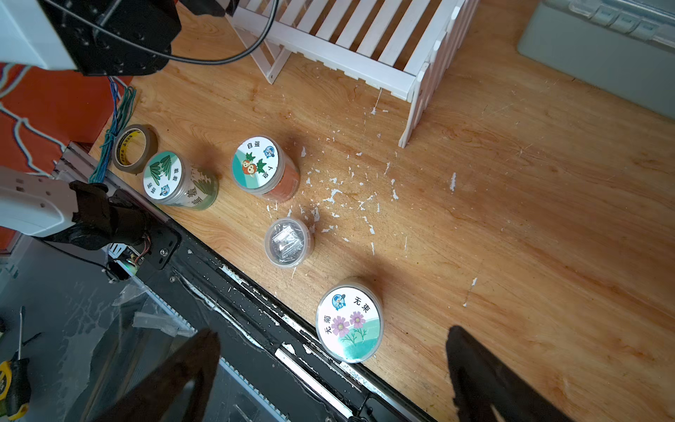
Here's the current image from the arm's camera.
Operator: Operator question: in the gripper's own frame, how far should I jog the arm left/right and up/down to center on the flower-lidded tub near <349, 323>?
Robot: right by 0.8 inches, down by 6.2 inches
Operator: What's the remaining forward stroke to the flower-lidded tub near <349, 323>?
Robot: 5.3 inches
